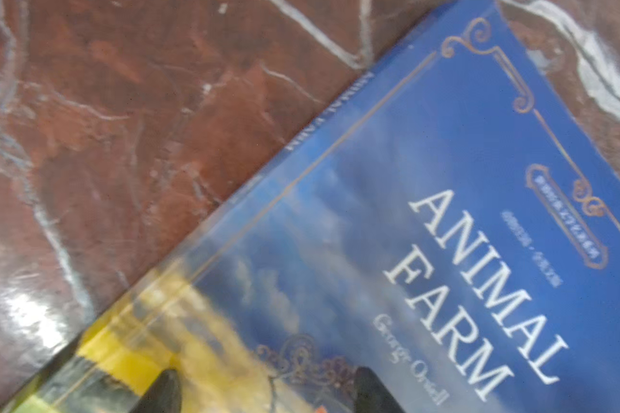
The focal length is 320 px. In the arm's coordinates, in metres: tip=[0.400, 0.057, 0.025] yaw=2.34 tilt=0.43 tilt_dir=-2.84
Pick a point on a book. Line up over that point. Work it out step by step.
Book: pixel (439, 247)
Going straight down, the gripper lands at: (265, 377)
Gap right in the picture: about 0.057 m
Gap up in the picture: about 0.036 m
Picture right, in the arm's axes = (cos(yaw), sin(yaw)) = (cos(2.34), sin(2.34)) = (-0.696, 0.718)
Picture up, in the arm's axes = (-sin(yaw), cos(yaw)) = (-0.718, -0.696)
Move = gap right * picture right + gap up * picture up = 0.057 * (-0.696, 0.718) + 0.036 * (-0.718, -0.696) = (-0.066, 0.016) m
Goal = tip + move = (0.400, 0.057) + (-0.066, 0.016) = (0.334, 0.073) m
Length of the move = sqrt((-0.066)^2 + 0.016^2) = 0.068 m
Already lined up (within 0.02 m)? 0.068 >= 0.02, so no
